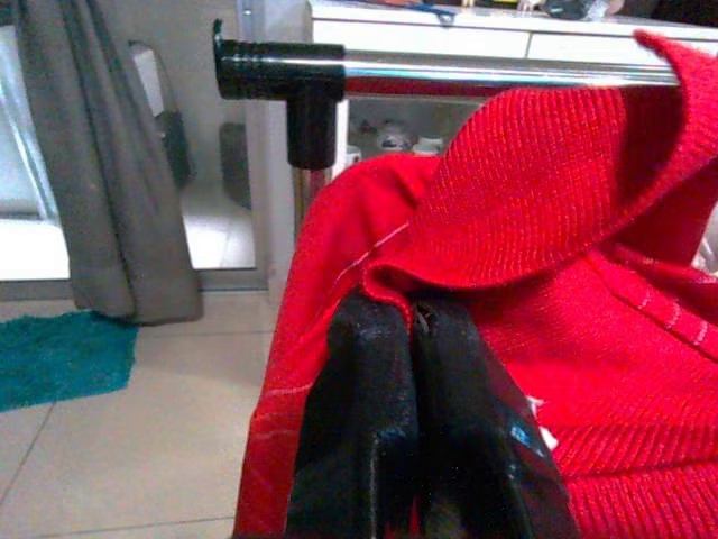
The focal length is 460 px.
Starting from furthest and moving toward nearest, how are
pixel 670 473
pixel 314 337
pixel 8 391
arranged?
pixel 8 391 > pixel 314 337 > pixel 670 473

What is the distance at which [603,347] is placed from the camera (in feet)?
0.322

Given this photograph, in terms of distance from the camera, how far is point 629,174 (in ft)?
0.253

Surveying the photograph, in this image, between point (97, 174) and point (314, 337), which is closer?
point (314, 337)

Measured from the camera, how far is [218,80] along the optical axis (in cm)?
19.4

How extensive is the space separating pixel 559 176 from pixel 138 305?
121.6 centimetres

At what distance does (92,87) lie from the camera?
0.883 metres

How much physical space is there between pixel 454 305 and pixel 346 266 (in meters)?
0.044

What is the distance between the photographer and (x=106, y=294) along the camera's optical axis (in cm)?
105.0

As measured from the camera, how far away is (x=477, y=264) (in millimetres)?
83

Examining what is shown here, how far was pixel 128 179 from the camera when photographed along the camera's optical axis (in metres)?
0.981

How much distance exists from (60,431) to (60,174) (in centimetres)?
54.7

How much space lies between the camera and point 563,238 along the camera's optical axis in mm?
80

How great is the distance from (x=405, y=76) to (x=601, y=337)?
152mm

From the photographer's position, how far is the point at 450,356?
0.223 ft

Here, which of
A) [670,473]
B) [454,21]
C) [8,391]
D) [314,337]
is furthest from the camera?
[8,391]

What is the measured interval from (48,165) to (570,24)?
1061mm

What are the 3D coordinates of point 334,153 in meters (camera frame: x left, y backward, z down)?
(0.014, -0.234, -0.061)

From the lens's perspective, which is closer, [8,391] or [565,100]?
[565,100]

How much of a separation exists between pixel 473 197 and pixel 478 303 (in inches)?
0.86

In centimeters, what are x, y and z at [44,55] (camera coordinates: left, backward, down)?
(59.0, -83.4, -40.3)

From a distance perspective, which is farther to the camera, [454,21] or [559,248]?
[454,21]

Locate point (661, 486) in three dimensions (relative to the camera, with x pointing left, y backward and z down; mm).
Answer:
(-50, -75, 36)
